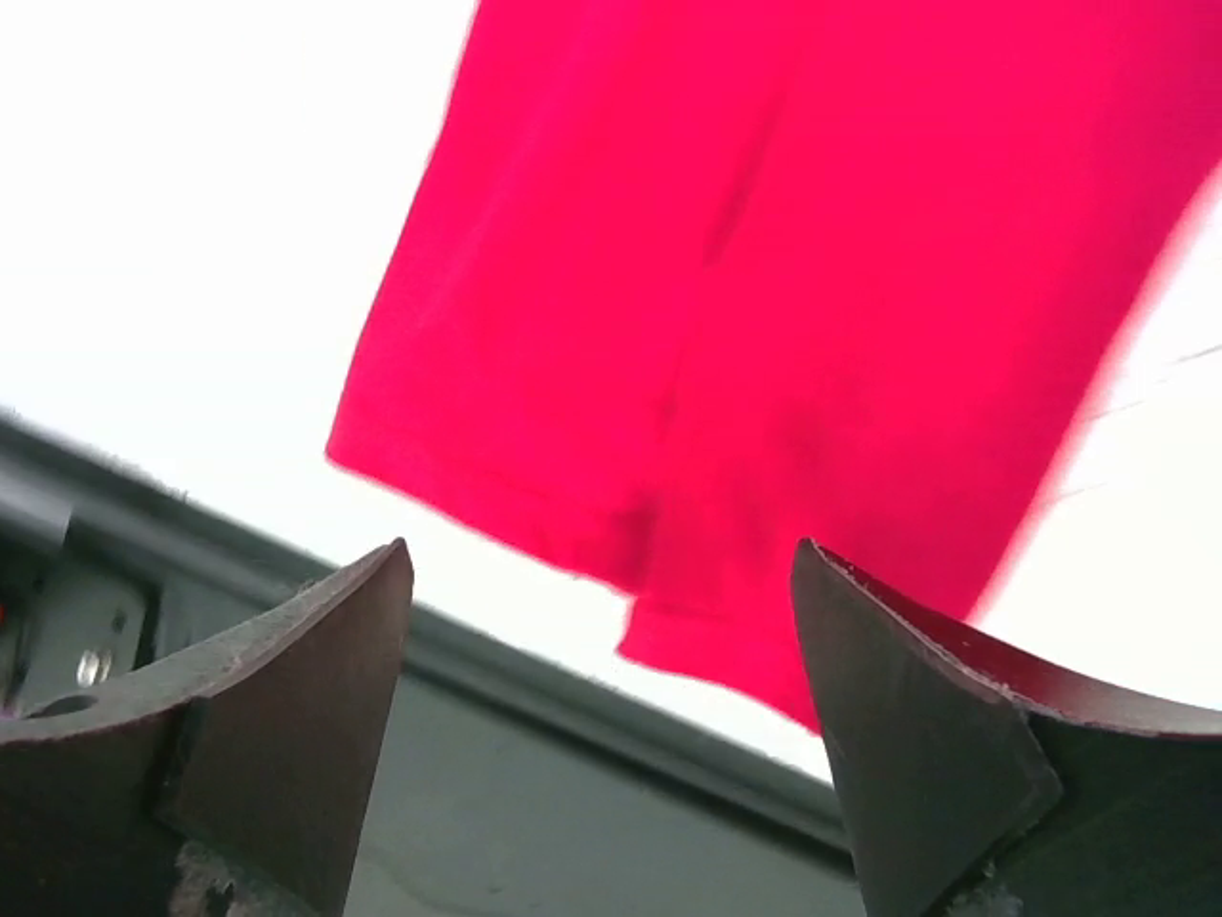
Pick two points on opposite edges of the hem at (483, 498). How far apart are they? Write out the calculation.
Real size ~ 11.9 cm
Opposite edges: (327, 443), (643, 555)
Size in pixels = sqrt((643 - 327)**2 + (555 - 443)**2) = 335 px
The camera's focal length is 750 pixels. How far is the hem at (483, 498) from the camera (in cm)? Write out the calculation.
Depth = focal length * real size / size in pixels = 750 * 11.9 / 335 = 26.6 cm
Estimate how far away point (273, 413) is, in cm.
27.0
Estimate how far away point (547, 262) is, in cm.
23.7
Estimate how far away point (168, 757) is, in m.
0.069
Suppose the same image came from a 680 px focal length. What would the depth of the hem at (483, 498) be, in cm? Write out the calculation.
Depth = focal length * real size / size in pixels = 680 * 11.9 / 335 = 24.2 cm
